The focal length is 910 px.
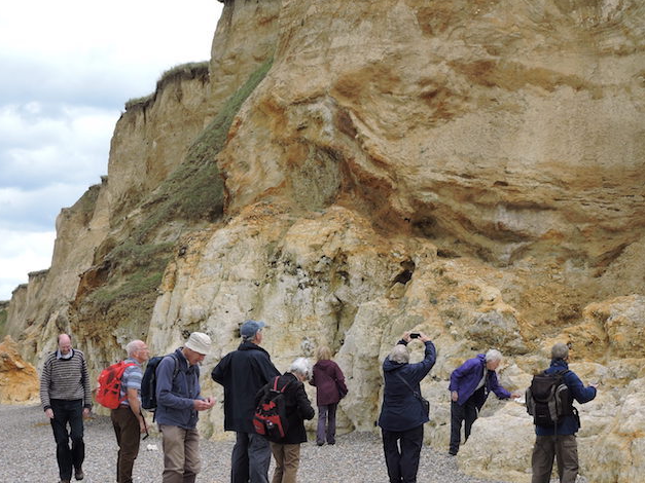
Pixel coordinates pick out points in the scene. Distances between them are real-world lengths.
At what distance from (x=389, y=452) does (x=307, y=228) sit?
335 inches

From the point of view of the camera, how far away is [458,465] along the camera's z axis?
11.7m

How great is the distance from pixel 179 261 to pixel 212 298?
6.34 ft

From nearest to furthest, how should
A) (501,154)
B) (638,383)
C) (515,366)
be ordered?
(638,383) → (515,366) → (501,154)

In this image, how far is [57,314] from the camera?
36.9m

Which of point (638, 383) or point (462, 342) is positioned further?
point (462, 342)

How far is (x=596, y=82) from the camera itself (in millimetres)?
17276

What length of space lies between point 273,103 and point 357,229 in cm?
375

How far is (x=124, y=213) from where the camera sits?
38843mm

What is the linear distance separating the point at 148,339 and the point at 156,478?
8.66 metres

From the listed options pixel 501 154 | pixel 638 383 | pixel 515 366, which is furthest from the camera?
pixel 501 154

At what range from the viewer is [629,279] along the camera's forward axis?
1578cm

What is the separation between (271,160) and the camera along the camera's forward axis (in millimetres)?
20057

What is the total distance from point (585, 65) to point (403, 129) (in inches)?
147

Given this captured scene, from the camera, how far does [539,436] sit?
9251 millimetres

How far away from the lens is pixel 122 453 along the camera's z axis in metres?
10.6

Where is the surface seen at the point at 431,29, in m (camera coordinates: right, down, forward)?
(2.23, -4.32, 18.60)

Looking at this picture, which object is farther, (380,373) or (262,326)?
(380,373)

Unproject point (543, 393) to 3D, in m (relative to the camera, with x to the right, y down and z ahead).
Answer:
(2.24, 1.54, 9.07)

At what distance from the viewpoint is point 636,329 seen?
13.5 meters

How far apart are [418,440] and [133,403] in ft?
10.6

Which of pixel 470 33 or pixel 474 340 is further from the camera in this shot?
pixel 470 33

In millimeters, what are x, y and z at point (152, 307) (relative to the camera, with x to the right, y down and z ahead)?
(-4152, 1633, 22516)
